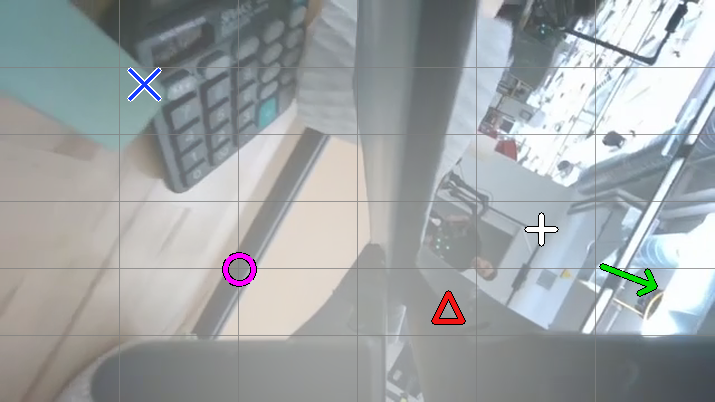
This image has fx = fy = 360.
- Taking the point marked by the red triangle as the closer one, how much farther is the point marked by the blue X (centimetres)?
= 5
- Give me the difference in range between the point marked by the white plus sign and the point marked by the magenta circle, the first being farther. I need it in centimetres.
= 323
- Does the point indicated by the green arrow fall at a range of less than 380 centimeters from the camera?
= Yes.
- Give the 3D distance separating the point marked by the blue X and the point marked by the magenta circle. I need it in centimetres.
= 25
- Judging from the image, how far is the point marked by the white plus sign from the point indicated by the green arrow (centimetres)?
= 97
